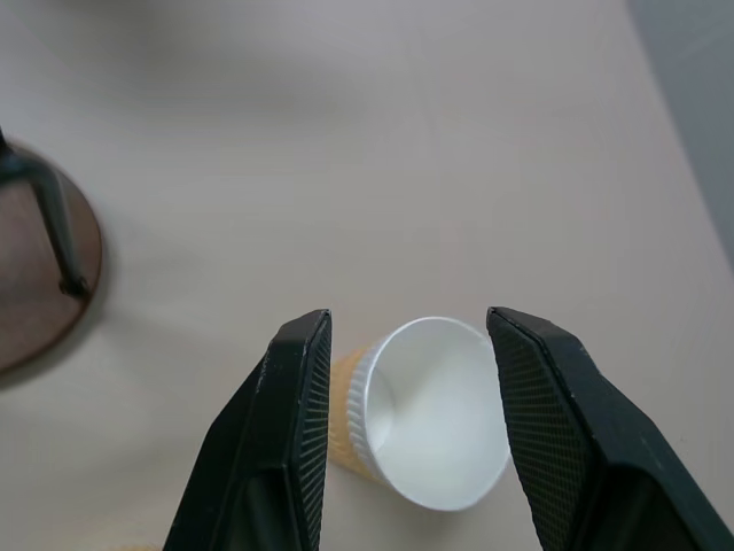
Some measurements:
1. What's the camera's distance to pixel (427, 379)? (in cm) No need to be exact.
23 cm
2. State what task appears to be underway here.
The gripper seems to be about to grasp a cup lying on its side, perhaps to pick it up.
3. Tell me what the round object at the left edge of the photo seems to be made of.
The round brown object seems to be made of wood, with a dark, metal-looking piece on top of it.
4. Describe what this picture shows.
A black two-fingered gripper is positioned around a tipped-over cup with a white interior and a tan outside on a pale surface, with part of a round brown object with a dark fitting at the left.
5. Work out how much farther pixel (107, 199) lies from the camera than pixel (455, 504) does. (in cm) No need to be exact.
4 cm
